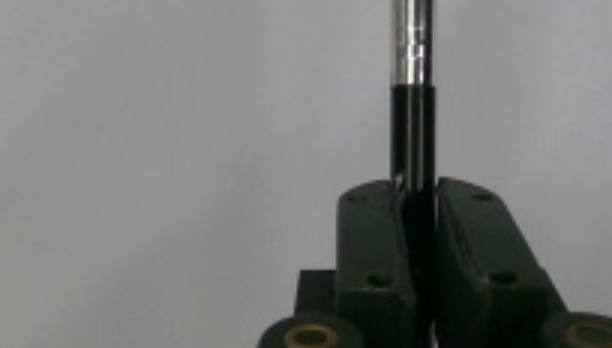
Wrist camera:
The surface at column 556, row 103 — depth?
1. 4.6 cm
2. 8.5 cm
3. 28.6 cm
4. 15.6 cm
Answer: 4
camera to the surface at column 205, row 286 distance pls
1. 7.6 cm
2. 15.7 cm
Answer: 2
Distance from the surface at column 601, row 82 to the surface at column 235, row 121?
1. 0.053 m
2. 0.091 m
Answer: 2
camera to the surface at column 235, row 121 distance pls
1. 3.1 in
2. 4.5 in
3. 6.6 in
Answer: 3
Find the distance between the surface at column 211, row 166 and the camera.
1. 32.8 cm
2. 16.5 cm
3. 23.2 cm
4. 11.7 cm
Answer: 2
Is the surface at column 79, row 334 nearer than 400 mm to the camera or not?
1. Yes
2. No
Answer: 1
